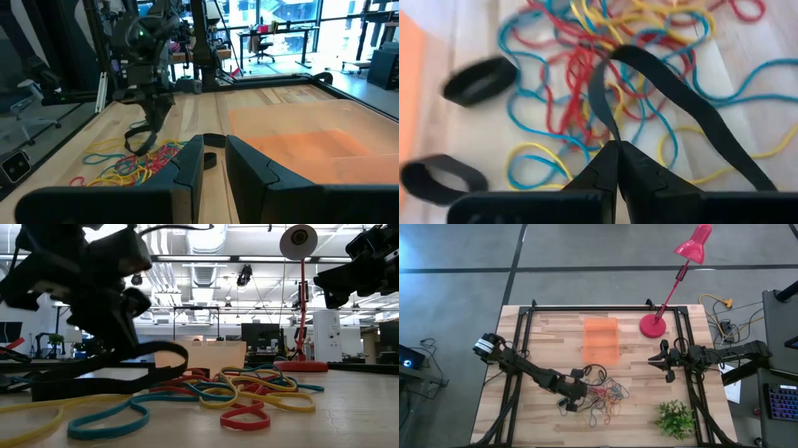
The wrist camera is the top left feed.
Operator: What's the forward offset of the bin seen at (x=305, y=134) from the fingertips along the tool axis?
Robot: 28.9 centimeters
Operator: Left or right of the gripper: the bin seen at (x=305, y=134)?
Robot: right
